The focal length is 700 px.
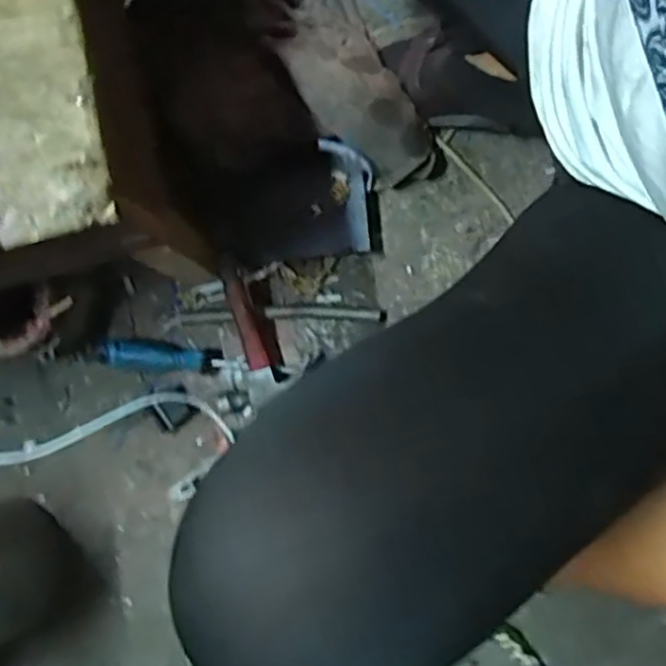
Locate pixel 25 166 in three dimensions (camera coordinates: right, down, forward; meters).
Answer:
(-0.181, -0.102, 0.434)

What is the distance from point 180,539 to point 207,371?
475 millimetres

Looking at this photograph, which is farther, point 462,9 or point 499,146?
point 499,146

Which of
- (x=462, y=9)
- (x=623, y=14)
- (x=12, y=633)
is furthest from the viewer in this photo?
(x=12, y=633)

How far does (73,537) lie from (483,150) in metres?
0.579

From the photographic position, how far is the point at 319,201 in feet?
2.385

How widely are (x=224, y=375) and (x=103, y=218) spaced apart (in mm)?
332

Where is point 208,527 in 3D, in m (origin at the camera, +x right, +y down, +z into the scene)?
(-0.043, 0.069, 0.267)

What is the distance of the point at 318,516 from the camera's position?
0.893 feet

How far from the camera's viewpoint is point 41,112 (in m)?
0.439

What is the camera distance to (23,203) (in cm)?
43.3

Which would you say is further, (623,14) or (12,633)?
(12,633)

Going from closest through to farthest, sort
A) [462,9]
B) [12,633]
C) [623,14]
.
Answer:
[623,14] → [462,9] → [12,633]

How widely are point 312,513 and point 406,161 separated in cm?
49.3

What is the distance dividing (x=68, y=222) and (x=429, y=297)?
0.393 metres

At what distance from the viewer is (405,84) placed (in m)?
0.705

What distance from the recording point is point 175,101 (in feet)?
2.332

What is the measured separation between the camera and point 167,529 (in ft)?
2.414

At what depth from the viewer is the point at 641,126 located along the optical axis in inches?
12.73

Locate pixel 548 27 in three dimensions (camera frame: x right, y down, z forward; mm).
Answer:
(136, -192, 408)

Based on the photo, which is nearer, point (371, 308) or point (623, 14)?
point (623, 14)

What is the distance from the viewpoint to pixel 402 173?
2.309 ft

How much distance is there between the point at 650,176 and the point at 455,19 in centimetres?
31.7
